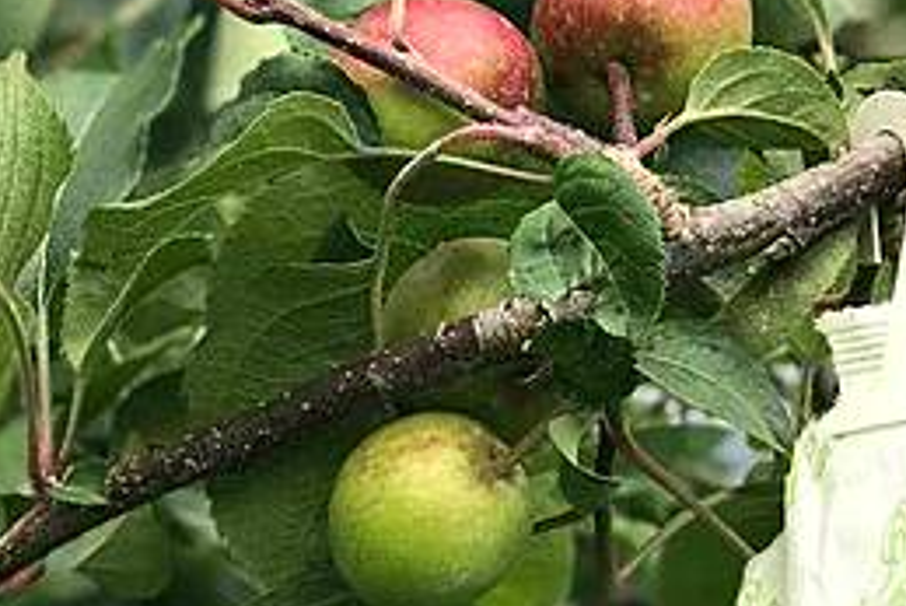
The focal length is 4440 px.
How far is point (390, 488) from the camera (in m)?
0.659
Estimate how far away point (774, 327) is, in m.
0.664
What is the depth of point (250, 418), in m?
0.678
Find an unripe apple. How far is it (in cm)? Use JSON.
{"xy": [634, 19], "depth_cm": 68.8}
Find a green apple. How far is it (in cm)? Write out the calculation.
Pixel: (428, 516)
Edges: (355, 590), (498, 439)
Size in pixels = √((498 − 355)² + (590 − 439)²) = 208 px
Real size ≈ 3.1 cm
Depth = focal length × real size / size in pixels = 4440 × 3.1 / 208 = 66.2 cm
